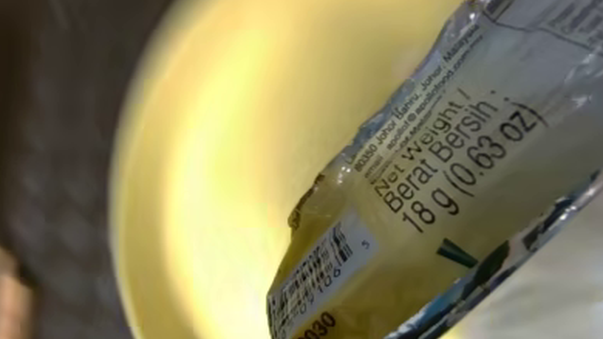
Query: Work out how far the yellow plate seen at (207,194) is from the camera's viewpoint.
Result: approx. 6.4in
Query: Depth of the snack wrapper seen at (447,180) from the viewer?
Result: approx. 2.6in
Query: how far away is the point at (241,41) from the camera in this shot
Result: approx. 6.3in
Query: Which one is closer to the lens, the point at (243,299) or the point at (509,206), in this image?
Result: the point at (509,206)
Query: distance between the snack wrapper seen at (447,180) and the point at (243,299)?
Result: approx. 4.2in
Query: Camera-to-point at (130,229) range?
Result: approx. 6.0in
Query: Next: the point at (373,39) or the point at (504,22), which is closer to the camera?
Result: the point at (504,22)
